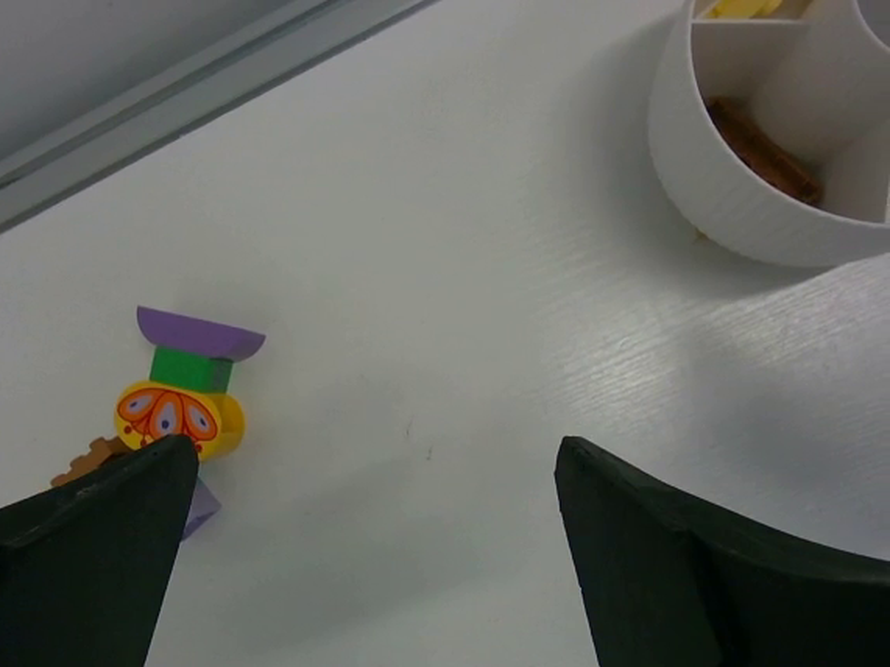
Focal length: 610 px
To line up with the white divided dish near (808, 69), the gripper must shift right.
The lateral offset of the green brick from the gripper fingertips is 10.0 centimeters to the left.
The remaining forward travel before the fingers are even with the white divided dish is 15.0 centimeters.
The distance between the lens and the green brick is 32.3 centimeters.
